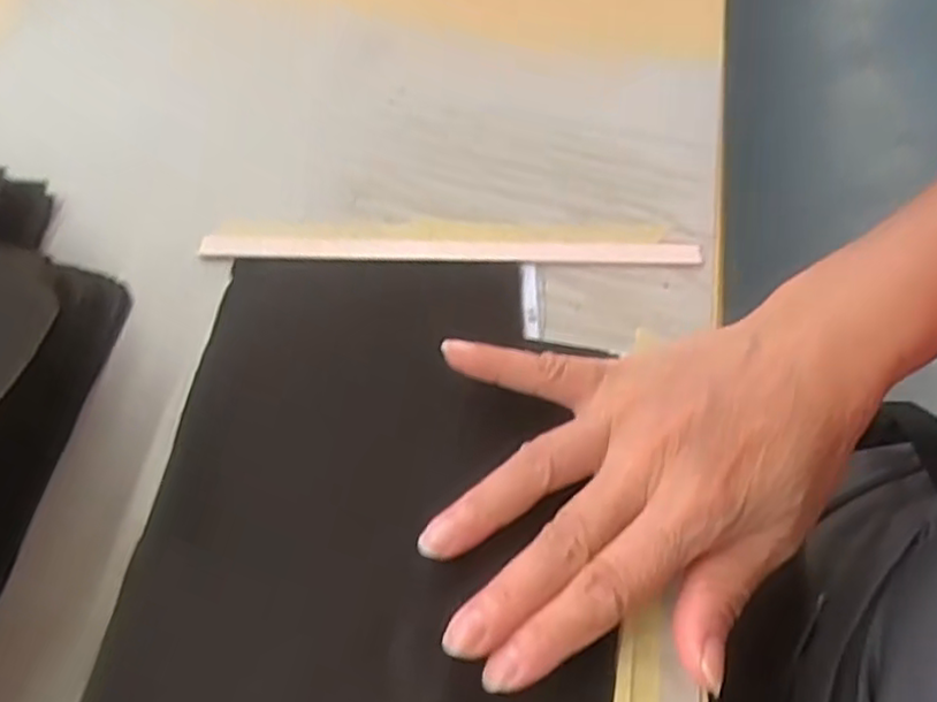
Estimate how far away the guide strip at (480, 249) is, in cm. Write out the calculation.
Endpoints: (200, 245), (702, 255)
Physical size: about 22.1 cm
Size in pixels = sqrt((702 - 200)^2 + (255 - 245)^2) = 502 px
Focal length: about 780 px
Depth = focal length * physical size / size in pixels = 780 * 22.1 / 502 = 34.3 cm
